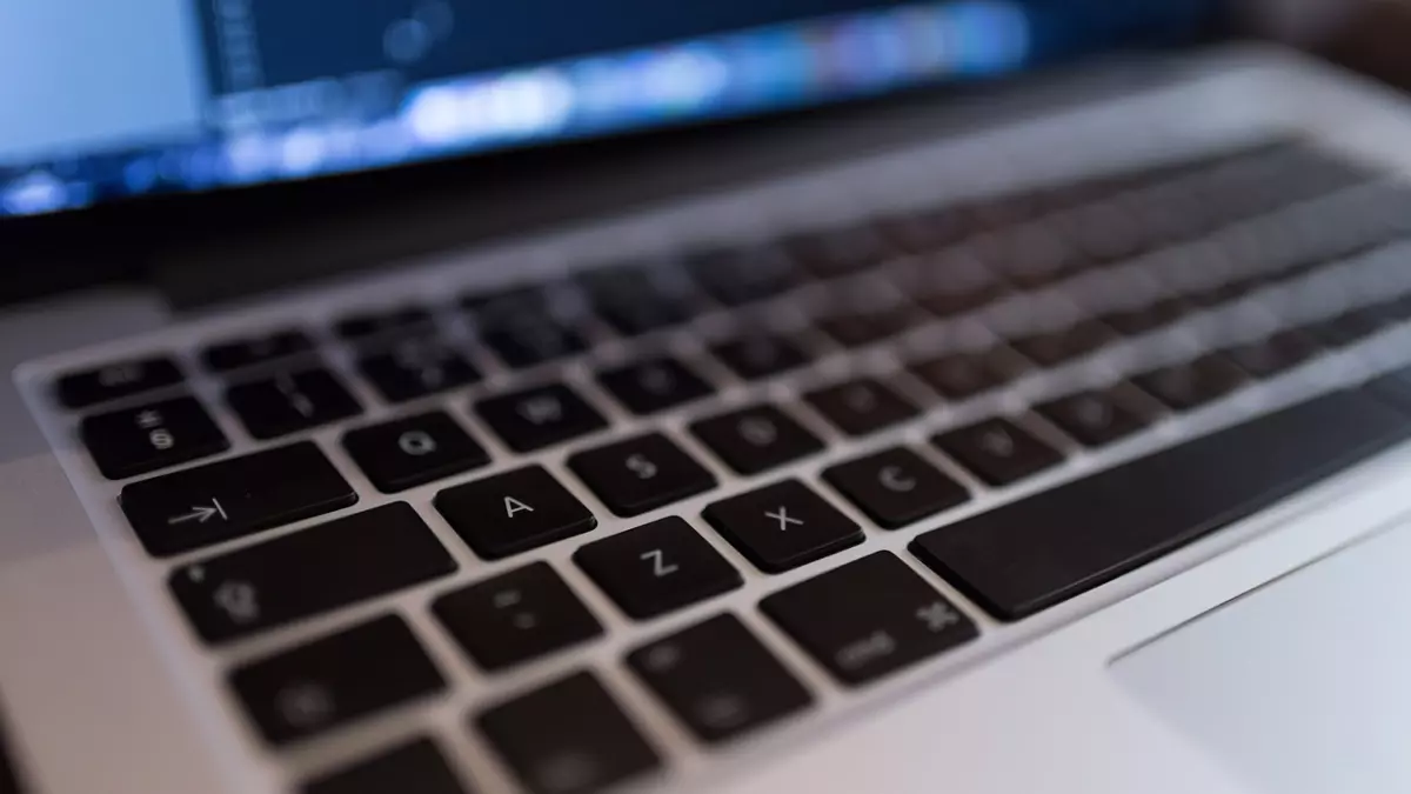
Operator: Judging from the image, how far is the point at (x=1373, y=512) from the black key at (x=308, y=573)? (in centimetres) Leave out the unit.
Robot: 12
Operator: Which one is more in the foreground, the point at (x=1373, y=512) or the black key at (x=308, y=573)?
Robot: black key at (x=308, y=573)
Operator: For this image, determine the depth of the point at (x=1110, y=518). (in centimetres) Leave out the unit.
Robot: 21
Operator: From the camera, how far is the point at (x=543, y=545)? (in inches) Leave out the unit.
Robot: 8
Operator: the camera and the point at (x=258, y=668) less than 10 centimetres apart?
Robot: no
